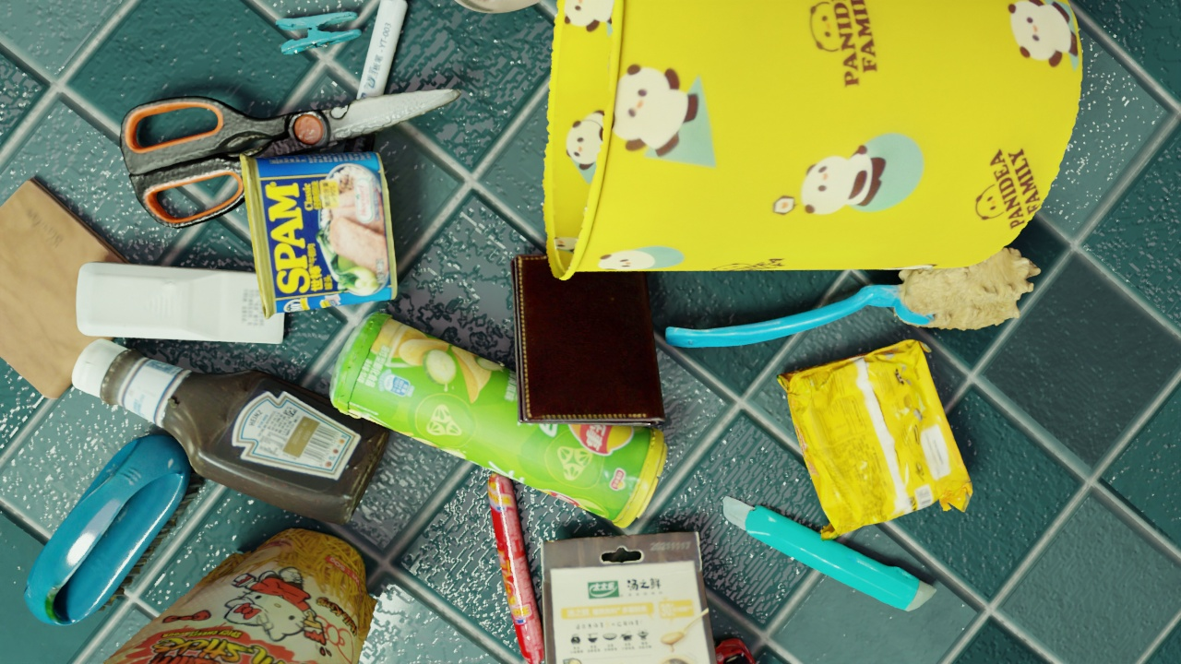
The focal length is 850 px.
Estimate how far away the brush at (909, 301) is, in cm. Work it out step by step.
Edges: (668, 344), (1036, 268)
Real size across the line of sight ≈ 26.2 cm
Size in pixels = √((1036 − 668)² + (344 − 268)²) = 376 px
Depth = focal length × real size / size in pixels = 850 × 26.2 / 376 = 59.2 cm
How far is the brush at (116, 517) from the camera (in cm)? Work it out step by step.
Edges: (176, 440), (41, 621)
Real size across the line of sight ≈ 14.7 cm
Size in pixels = √((176 − 41)² + (621 − 440)²) = 226 px
Depth = focal length × real size / size in pixels = 850 × 14.7 / 226 = 55.3 cm
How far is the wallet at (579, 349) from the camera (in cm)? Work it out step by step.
Edges: (542, 255), (542, 422)
Real size across the line of sight ≈ 11.1 cm
Size in pixels = 422 − 255 = 167 px
Depth = focal length × real size / size in pixels = 850 × 11.1 / 167 = 56.5 cm
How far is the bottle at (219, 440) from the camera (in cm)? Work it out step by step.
Edges: (77, 358), (371, 478)
Real size across the line of sight ≈ 20.7 cm
Size in pixels = √((371 − 77)² + (478 − 358)²) = 318 px
Depth = focal length × real size / size in pixels = 850 × 20.7 / 318 = 55.3 cm
